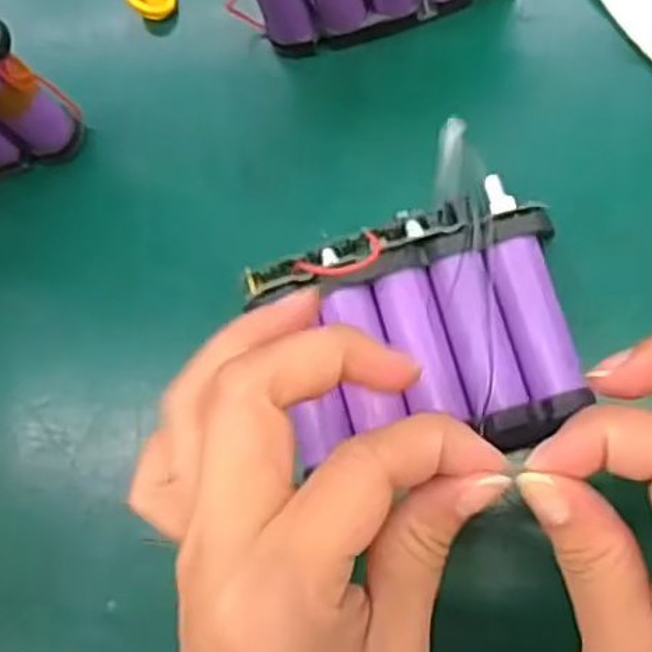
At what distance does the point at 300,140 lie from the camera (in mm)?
365

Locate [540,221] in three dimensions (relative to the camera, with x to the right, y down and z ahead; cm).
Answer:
(8.1, -3.8, 31.3)

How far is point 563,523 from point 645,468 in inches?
1.01

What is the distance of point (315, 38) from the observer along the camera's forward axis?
36.1cm

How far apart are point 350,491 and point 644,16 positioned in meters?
0.258

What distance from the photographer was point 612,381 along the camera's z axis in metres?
0.204

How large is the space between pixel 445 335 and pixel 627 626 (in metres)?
0.134

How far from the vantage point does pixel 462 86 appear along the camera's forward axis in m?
0.364

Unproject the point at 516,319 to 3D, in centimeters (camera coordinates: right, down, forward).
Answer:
(7.1, -0.1, 30.6)

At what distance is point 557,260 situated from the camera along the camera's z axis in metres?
0.326

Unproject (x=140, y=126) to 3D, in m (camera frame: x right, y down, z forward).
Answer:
(-0.081, -0.087, 0.378)

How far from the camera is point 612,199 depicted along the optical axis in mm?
327

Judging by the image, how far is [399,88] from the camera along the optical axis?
37.0cm

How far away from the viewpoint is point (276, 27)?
0.351 metres

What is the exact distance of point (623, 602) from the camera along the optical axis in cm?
19.9
